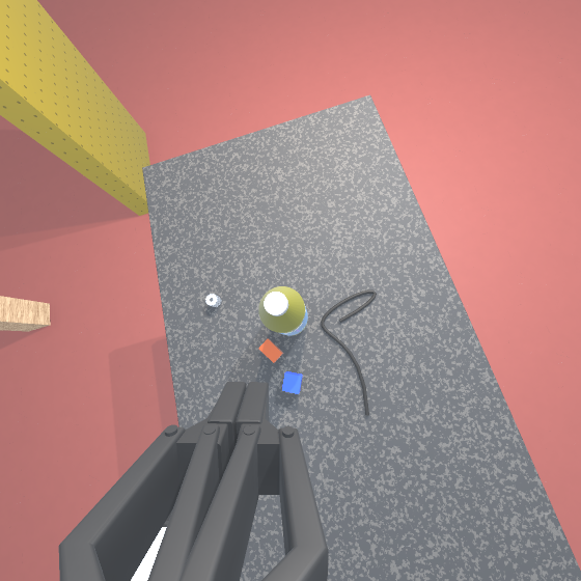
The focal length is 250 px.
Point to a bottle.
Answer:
(279, 307)

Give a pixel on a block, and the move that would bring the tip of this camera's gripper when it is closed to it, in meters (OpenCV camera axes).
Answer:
[292, 382], offset (0.026, 0.095, 0.288)

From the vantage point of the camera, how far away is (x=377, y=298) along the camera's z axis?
46.8 centimetres

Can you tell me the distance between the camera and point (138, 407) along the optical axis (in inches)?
49.81

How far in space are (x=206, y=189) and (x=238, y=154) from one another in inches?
4.32

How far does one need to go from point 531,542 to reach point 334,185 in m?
0.669

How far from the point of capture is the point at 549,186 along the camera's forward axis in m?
1.279

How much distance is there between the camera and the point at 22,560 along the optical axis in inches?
46.09

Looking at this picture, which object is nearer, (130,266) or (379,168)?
(379,168)

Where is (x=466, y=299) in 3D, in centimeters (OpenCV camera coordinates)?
(85.1, 4.3, 120.5)

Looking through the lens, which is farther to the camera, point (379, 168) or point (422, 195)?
point (422, 195)

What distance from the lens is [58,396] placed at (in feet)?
4.341

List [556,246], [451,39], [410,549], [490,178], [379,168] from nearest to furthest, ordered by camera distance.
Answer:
[410,549], [379,168], [556,246], [490,178], [451,39]

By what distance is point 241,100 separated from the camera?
1618 millimetres

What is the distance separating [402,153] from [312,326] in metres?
1.396

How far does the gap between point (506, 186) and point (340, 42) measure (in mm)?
1387

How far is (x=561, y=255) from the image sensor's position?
1.200 metres

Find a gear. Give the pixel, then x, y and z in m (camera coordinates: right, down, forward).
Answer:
(213, 300), at (-0.154, 0.020, 0.497)

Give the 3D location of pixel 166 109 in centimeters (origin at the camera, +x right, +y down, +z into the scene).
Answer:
(-83.2, -121.4, 167.1)

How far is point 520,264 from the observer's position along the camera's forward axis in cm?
121.3
